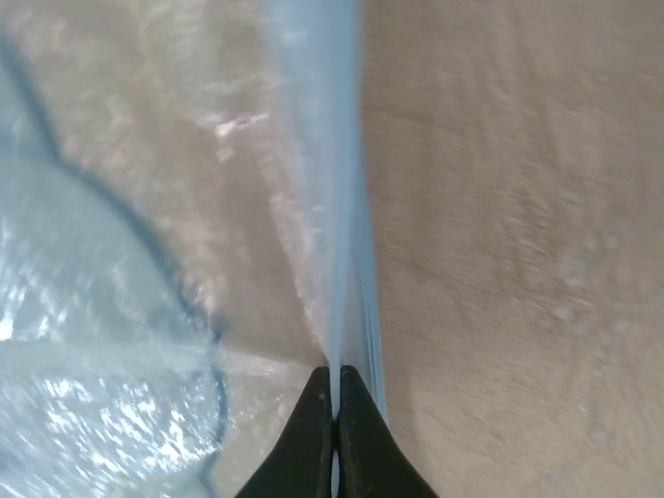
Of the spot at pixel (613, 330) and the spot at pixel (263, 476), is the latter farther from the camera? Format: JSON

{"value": false}

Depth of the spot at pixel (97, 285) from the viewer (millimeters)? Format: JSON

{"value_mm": 88}

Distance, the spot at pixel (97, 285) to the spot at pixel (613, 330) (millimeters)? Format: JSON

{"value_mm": 118}

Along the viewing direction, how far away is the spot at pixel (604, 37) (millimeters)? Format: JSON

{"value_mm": 67}

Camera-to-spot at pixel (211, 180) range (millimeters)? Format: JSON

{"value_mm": 77}

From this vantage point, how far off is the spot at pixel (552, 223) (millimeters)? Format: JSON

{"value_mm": 82}

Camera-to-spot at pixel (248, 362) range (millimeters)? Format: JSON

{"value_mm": 96}

